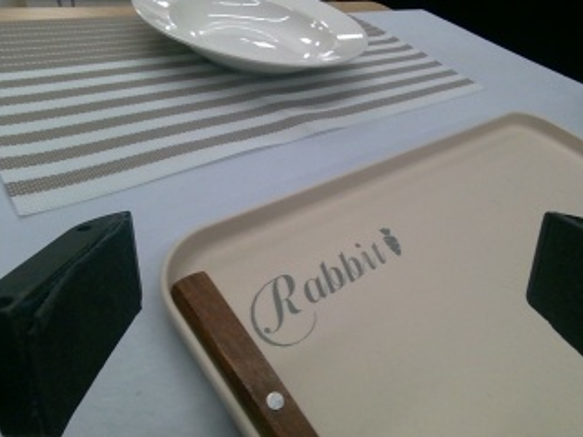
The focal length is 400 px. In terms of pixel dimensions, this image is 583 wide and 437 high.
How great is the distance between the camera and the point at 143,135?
0.25 metres

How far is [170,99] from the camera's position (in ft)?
0.95

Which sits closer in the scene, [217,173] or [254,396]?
[254,396]

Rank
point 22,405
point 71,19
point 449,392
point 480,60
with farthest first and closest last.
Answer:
point 480,60, point 71,19, point 449,392, point 22,405

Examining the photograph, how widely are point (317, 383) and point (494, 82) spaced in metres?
0.44

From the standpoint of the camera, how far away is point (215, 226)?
0.19m

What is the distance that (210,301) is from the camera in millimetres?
158

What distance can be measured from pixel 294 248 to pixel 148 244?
0.234 feet

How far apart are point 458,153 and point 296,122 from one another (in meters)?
0.13

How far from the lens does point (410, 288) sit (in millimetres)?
199

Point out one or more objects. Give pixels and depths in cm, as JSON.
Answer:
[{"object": "dark brown wooden handle", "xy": [241, 359], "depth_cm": 14.3}]

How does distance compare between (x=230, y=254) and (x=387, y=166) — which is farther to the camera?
(x=387, y=166)

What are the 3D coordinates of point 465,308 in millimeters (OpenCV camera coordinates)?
(87, 45, 197)

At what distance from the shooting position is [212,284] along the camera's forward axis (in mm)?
164

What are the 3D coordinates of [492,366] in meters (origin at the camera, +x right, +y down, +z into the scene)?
(0.091, 0.067, 0.177)

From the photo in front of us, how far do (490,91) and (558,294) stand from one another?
1.380 ft

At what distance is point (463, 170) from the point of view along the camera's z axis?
0.29 metres

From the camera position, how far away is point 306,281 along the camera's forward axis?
0.19 m
